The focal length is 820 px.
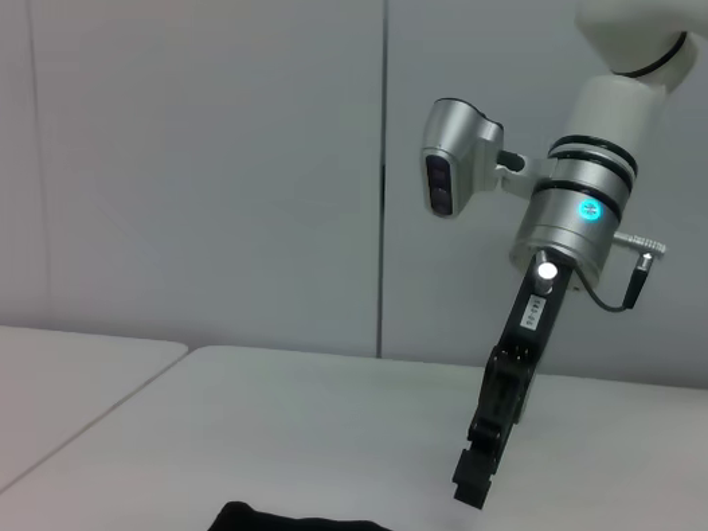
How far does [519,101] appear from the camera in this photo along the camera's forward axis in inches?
29.49

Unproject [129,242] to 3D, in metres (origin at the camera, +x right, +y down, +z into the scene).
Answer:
(-0.238, -0.024, 0.862)

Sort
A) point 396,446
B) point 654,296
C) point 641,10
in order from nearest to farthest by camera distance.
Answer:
1. point 641,10
2. point 396,446
3. point 654,296

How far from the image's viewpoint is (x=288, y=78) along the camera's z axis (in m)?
0.788

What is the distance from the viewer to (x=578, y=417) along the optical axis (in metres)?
0.698

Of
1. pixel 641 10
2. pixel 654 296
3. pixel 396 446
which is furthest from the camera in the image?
pixel 654 296

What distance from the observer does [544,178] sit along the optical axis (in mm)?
523

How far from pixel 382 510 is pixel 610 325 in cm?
34.6

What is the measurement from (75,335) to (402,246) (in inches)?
14.23

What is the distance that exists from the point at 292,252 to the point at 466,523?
37.7cm

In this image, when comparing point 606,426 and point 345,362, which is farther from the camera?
point 345,362

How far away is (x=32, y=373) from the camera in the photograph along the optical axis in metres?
0.758

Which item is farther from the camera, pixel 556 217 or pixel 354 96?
pixel 354 96

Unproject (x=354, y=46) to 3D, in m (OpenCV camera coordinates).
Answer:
(0.000, -0.205, 0.768)

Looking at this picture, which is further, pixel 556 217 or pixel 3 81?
pixel 3 81

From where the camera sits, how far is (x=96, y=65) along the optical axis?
0.825m

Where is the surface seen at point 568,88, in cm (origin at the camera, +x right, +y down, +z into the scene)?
(19.1, -15.8, 73.8)

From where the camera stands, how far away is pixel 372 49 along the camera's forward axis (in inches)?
30.11

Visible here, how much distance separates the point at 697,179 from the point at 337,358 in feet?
1.223

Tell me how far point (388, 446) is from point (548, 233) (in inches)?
8.95

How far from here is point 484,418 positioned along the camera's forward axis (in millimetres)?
461

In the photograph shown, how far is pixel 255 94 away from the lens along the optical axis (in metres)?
0.798

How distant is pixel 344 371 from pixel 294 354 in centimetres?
7.3
